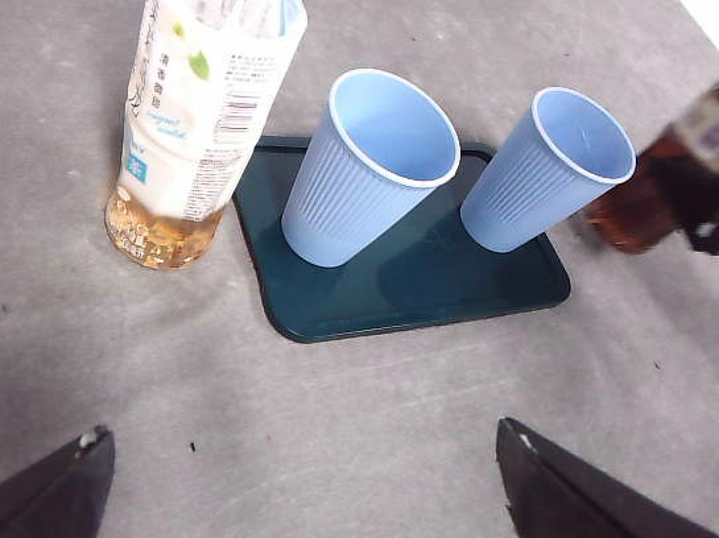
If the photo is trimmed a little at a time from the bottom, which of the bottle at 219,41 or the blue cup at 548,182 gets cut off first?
The blue cup.
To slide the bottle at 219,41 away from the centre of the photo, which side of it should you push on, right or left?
Right.
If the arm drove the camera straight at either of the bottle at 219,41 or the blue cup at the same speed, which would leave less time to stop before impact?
The bottle.
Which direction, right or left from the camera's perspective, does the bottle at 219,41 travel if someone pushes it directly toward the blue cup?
Right.
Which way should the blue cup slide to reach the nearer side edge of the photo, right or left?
Right.
